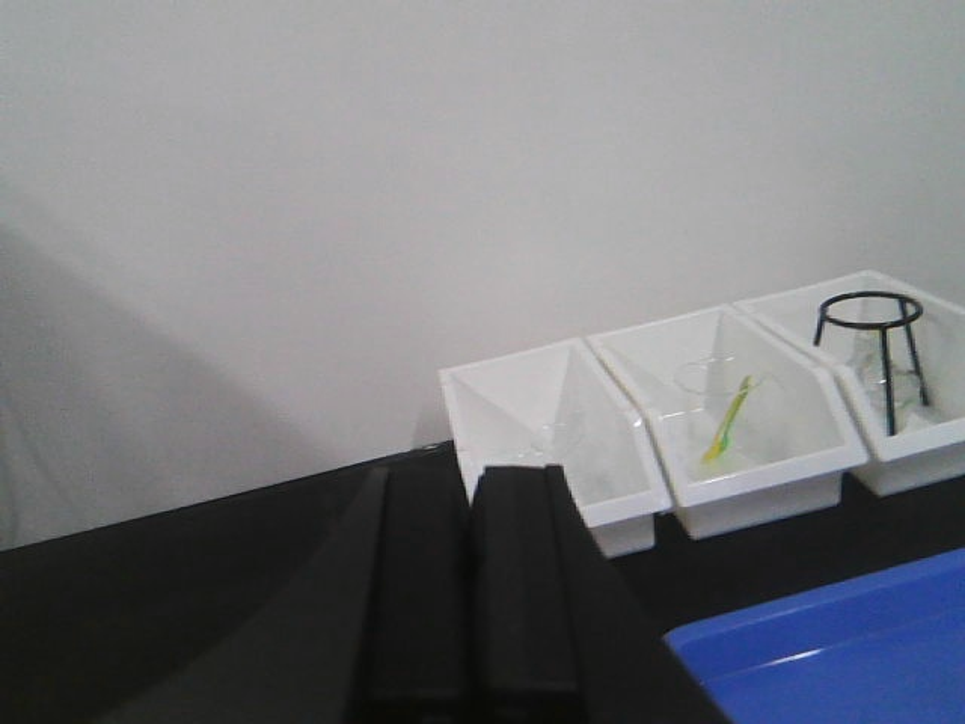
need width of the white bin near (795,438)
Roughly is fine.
15 cm

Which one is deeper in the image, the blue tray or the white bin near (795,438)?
the white bin

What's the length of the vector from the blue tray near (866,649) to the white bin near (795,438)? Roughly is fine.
19 cm

